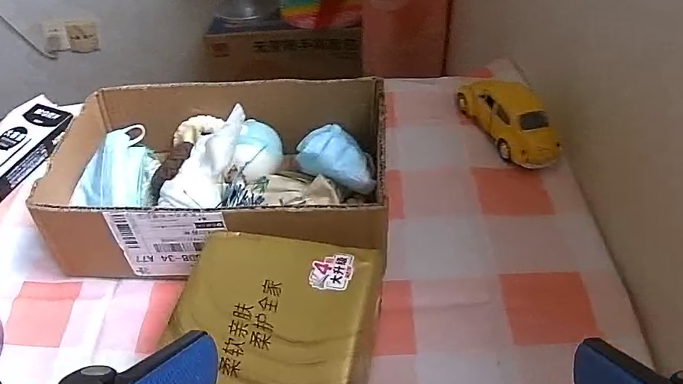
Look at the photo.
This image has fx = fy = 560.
Consider two statements: the blue face mask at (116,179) is to the right of the yellow toy car, and the blue face mask is to the left of the yellow toy car. Which statement holds, the second claim or the first claim?
Answer: The second claim.
With the origin at the blue face mask and x increasing to the right in the image, is the yellow toy car's x coordinate negative or positive?
Answer: Positive.
